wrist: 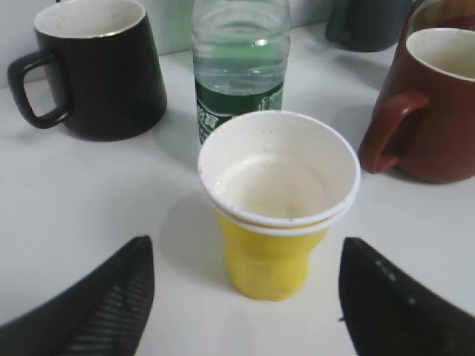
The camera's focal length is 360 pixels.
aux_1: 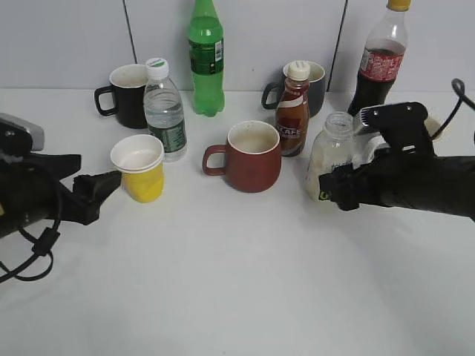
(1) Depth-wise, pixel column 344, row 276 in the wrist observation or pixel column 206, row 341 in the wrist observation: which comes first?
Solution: pixel column 344, row 276 in the wrist observation
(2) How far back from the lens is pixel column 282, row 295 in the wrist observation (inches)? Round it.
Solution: 8
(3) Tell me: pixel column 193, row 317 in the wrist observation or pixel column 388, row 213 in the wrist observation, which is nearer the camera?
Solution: pixel column 193, row 317 in the wrist observation
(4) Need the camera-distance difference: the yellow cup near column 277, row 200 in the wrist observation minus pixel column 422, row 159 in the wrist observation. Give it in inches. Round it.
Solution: -2
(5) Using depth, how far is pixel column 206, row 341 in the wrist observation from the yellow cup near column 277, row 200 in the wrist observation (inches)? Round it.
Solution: 3
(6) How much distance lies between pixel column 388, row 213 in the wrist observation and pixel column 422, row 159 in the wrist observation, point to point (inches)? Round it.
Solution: 2
